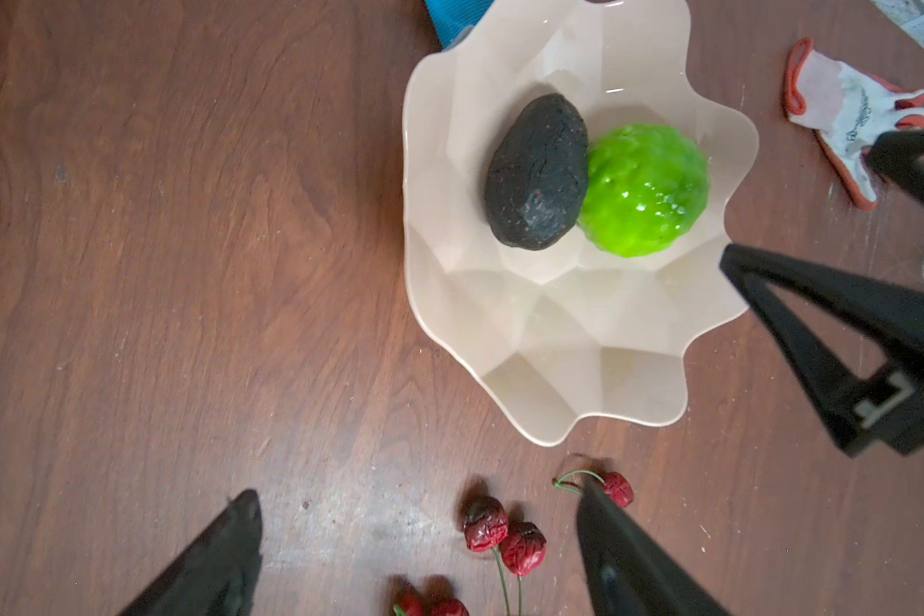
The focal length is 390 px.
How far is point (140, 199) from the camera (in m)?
0.204
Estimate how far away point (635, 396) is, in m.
0.238
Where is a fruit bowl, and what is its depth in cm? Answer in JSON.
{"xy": [571, 326], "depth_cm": 26.4}
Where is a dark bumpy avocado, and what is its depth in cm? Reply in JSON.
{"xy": [536, 186], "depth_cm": 21.3}
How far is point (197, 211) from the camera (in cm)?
21.3
